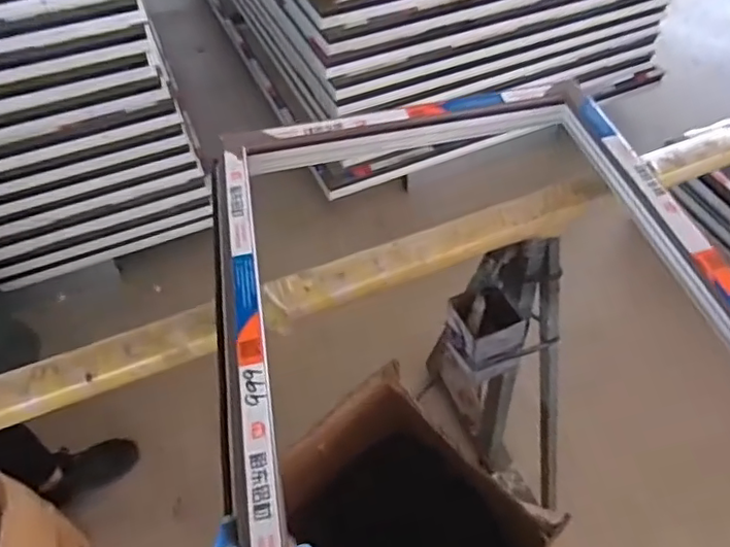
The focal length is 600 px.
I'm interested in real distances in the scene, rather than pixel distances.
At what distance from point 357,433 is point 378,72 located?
1.172m

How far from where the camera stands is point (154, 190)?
1734 mm

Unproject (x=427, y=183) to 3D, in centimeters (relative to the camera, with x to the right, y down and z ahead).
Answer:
(21.3, -30.5, 200.1)

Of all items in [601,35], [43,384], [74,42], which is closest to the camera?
[43,384]

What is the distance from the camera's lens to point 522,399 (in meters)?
1.496

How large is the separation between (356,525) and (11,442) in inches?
31.93

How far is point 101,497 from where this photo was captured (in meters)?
1.516

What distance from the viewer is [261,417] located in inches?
23.47

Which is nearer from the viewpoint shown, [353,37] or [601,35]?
[353,37]

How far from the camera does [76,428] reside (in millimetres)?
1489

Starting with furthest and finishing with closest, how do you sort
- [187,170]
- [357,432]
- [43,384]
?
[187,170] → [357,432] → [43,384]

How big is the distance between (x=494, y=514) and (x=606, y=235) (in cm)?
59.0

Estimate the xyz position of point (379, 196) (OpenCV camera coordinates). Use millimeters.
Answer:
(55, -275, 2098)

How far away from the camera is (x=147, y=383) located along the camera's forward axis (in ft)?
5.186

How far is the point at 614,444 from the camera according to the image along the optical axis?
1.225 metres

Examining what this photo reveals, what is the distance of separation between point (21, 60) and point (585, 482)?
1554 mm

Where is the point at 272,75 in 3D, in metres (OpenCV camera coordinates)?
(-0.399, -0.864, 2.569)

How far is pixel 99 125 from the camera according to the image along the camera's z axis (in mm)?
1566

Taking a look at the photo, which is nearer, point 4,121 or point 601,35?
point 4,121

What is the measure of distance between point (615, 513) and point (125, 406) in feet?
3.809

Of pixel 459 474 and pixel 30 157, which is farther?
pixel 30 157

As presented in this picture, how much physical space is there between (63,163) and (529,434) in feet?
4.479

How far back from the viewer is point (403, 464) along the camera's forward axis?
121.7 centimetres
